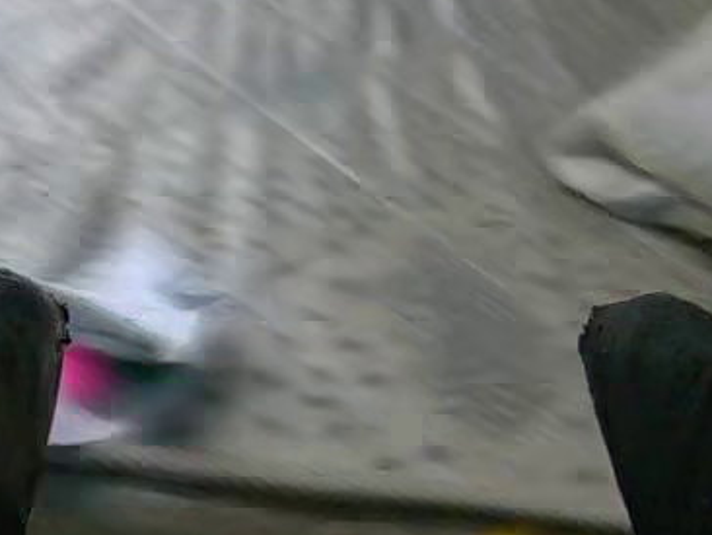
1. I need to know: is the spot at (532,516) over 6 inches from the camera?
yes
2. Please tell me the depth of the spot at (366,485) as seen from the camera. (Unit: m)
0.248 metres
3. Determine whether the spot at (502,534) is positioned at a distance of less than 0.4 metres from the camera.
yes
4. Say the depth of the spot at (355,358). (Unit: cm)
28.6 centimetres
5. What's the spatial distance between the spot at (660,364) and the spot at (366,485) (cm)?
17.1 centimetres
